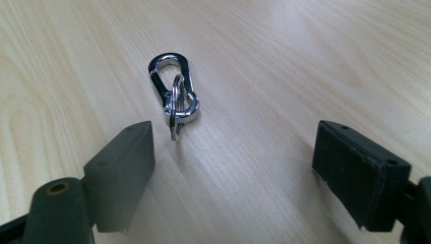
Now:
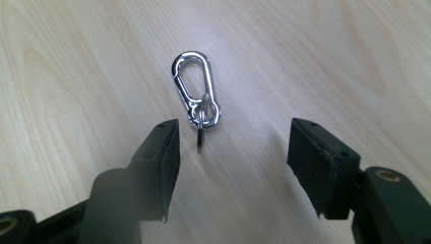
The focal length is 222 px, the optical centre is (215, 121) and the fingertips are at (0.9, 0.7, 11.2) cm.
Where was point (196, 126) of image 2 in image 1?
[169, 114]
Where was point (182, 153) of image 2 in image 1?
[156, 149]
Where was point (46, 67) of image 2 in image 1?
[14, 71]
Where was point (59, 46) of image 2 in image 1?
[34, 53]
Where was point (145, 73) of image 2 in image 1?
[121, 75]
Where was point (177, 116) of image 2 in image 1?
[151, 111]
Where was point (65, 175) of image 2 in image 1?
[3, 181]
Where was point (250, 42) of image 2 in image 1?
[228, 49]
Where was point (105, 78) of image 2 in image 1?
[77, 80]
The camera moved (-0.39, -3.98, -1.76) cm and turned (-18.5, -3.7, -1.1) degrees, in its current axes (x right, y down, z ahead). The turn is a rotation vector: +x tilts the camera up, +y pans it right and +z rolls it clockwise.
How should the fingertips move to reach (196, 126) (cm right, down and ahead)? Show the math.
Match in image 1: (169, 114)
Lens distortion: small
With the camera's turn undone = (169, 114) rotated by (18.5, 3.7, 1.1) degrees = (182, 39)
Disparity in y = 39 - 126 = -87 px
Pixels from centre = 39 - 121 = -82 px
Depth = (focal length · move down - pixels from centre · move ahead) / disparity = (222 · (-3.98) - (-82) · (-1.76)) / (-87) = (-883.56 - 144.32) / (-87) = -1027.88 / (-87) = 11.8 cm
Right of the camera = (x - centre x) · depth / focal length = (196 - 215) · 11.8 / 222 = -1.0 cm
Down from the camera = (y - centre y) · depth / focal length = (126 - 121) · 11.8 / 222 = 0.3 cm
Offset = (right, down, depth) - fingertips = (-1.0, 0.3, 11.8) - (0.9, 0.7, 11.2) = (-1.9, -0.4, 0.6) cm
Is that point where the fingertips would close? maybe
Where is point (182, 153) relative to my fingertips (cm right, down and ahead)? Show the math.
Match in image 1: (156, 149)
Lens distortion: small
With the camera's turn undone = (156, 149) rotated by (18.5, 3.7, 1.1) degrees = (171, 76)
Disparity in y = 76 - 153 = -77 px
Pixels from centre = 76 - 121 = -45 px
Depth = (focal length · move down - pixels from centre · move ahead) / disparity = (222 · (-3.98) - (-45) · (-1.76)) / (-77) = (-883.56 - 79.2) / (-77) = -962.76 / (-77) = 12.5 cm
Right of the camera = (x - centre x) · depth / focal length = (182 - 215) · 12.5 / 222 = -1.9 cm
Down from the camera = (y - centre y) · depth / focal length = (153 - 121) · 12.5 / 222 = 1.8 cm
Offset = (right, down, depth) - fingertips = (-1.9, 1.8, 12.5) - (0.9, 0.7, 11.2) = (-2.8, 1.1, 1.3) cm
Is that point where the fingertips would close? maybe
